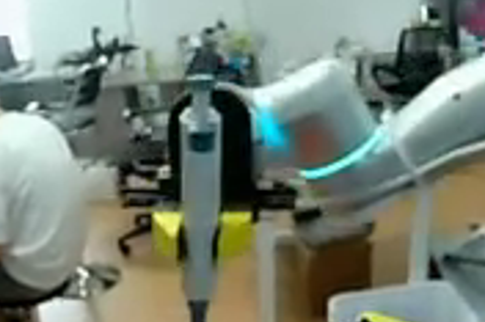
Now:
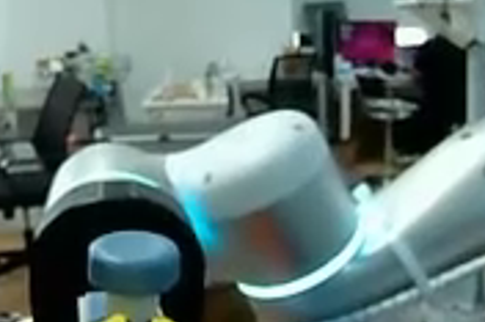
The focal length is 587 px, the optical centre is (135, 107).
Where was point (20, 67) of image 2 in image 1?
[161, 44]
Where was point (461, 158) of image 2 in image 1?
[441, 90]
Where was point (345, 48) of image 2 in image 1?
[470, 21]
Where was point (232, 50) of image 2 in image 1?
[362, 24]
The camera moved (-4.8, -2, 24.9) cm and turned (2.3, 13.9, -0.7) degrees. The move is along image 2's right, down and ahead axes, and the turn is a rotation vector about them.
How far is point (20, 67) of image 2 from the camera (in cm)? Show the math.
Match in image 1: (161, 44)
Lens distortion: small
Corrected for the turn = (161, 44) rotated by (-2.3, -13.9, 0.7) degrees = (18, 66)
Parallax in x = 18 - 20 = -2 px, too small to triangulate
Depth ≈ 487.1 cm
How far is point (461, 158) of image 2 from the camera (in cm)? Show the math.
Match in image 1: (441, 90)
Lens distortion: too large to triangulate
Depth ≈ 35.3 cm
